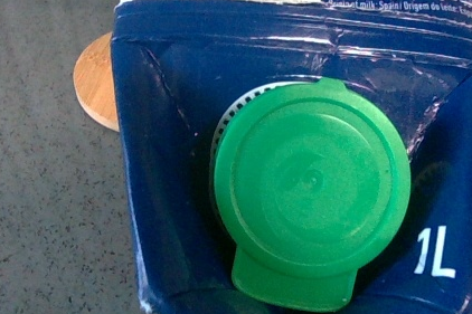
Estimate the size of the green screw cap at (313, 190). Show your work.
True span ≈ 3.6 cm
Edge pixels: (292, 84), (337, 308)
Span in pixels = √((337 − 292)² + (308 − 84)²) = 228 px
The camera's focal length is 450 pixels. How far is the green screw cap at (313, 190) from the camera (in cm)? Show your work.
Distance from the camera = focal length × true span / span in pixels = 450 × 3.6 / 228 = 7.1 cm
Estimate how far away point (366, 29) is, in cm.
8.3
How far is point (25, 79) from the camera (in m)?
0.346
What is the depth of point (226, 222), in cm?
7.0
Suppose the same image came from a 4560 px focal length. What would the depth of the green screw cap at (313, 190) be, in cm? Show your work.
Distance from the camera = focal length × true span / span in pixels = 4560 × 3.6 / 228 = 72.0 cm
